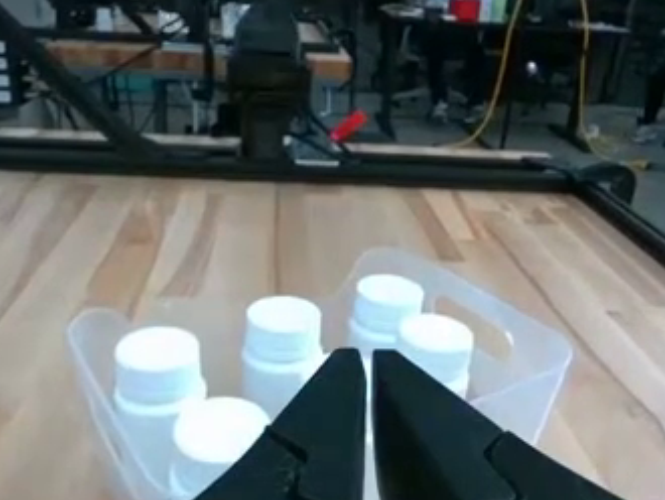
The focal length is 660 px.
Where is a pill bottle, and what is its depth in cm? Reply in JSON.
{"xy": [222, 424], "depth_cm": 24.1}
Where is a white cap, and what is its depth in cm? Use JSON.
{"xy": [158, 349], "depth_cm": 27.5}
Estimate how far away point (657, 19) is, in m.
4.054
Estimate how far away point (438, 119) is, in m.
4.210
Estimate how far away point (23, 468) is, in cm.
31.9
